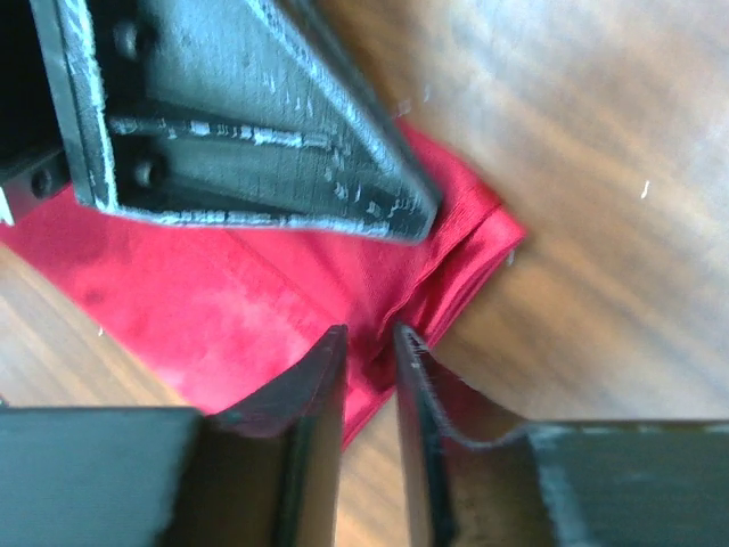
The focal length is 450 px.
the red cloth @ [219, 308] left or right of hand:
left
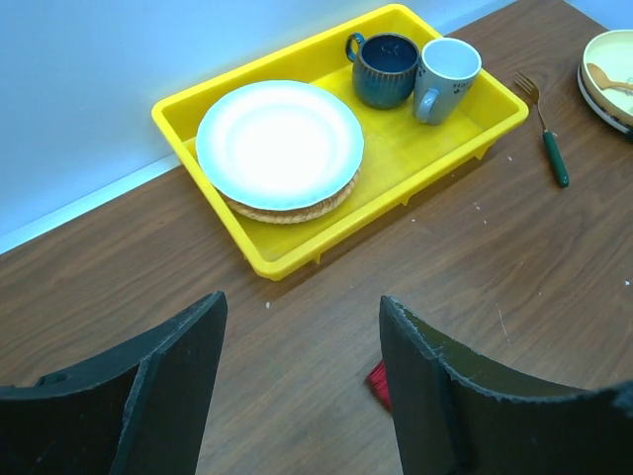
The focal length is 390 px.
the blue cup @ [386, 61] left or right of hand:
right
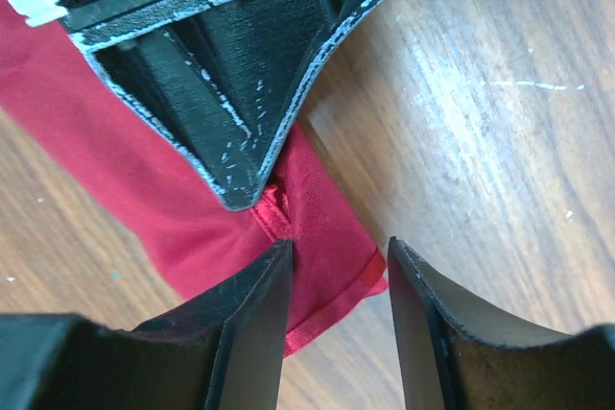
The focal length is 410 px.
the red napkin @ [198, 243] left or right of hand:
left
